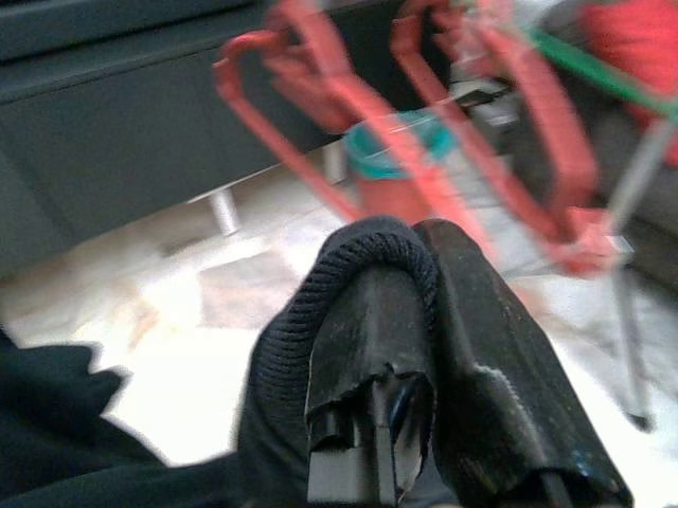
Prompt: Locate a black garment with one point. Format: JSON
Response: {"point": [350, 264]}

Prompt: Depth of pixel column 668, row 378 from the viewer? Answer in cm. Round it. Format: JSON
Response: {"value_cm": 86}

